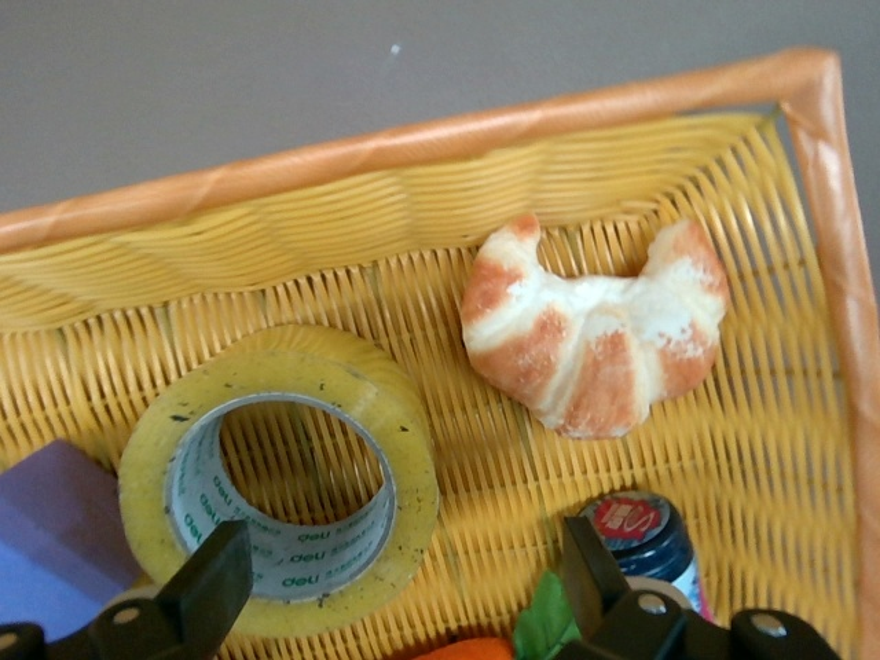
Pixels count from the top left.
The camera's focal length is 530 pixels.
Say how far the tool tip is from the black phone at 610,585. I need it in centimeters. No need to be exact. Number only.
No black phone visible
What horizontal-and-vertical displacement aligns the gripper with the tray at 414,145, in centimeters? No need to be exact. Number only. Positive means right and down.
[0, -11]
